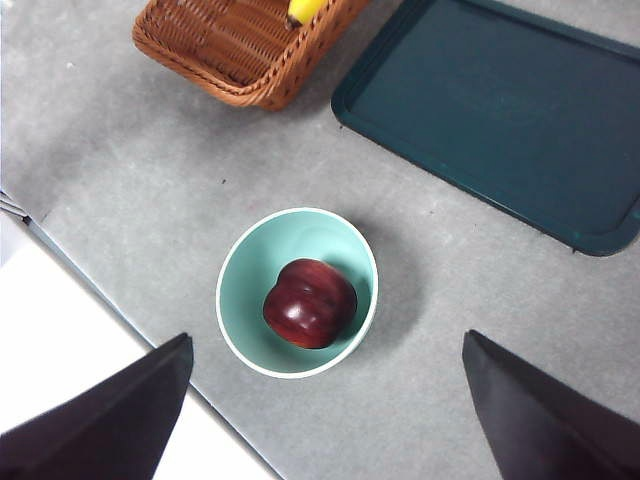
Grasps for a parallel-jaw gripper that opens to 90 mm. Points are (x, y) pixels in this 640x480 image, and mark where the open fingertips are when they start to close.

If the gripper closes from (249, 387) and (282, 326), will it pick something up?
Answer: Yes

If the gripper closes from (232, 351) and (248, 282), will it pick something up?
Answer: No

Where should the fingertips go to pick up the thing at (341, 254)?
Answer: [[211, 331], [270, 300]]

